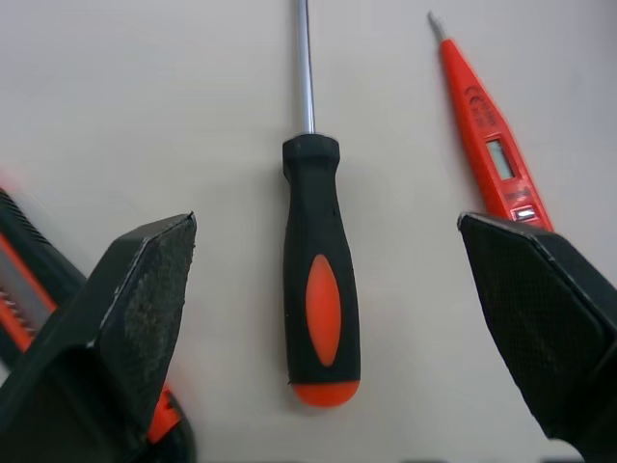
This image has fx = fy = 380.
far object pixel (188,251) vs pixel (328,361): Pixel (328,361).
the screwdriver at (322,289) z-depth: 0.13 m.
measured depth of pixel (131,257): 0.07 m.
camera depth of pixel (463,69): 0.18 m.
